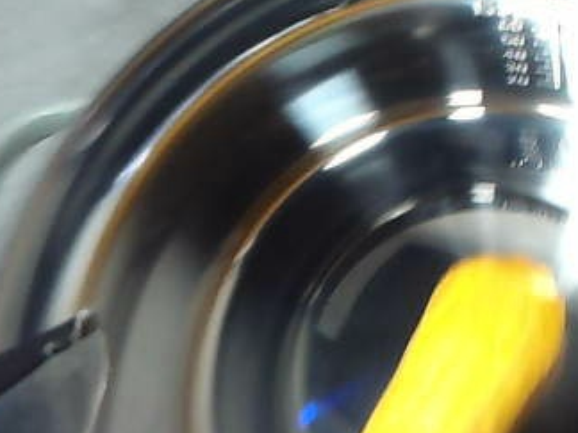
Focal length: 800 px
How much distance separates the camera from the surface at (277,277)? -> ~29 cm
How much distance separates the camera from the surface at (245,141)? -> ~26 cm
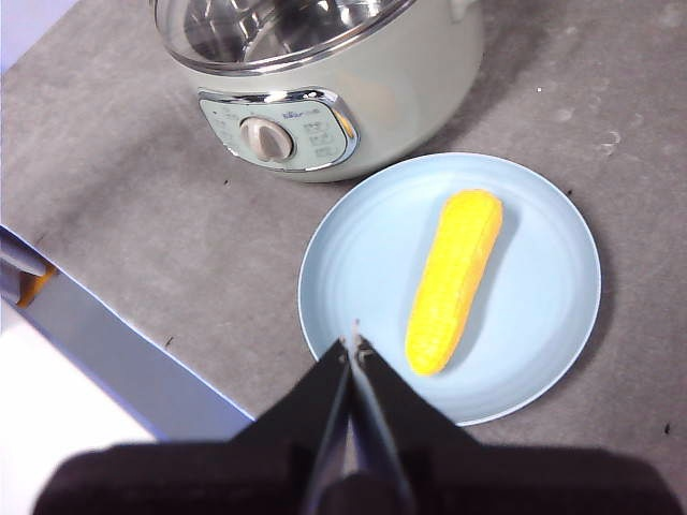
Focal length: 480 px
How much distance separates the camera from the surface at (98,20)? -> ~69 cm
How much distance separates the camera from the surface at (179,278)? -> ~42 cm
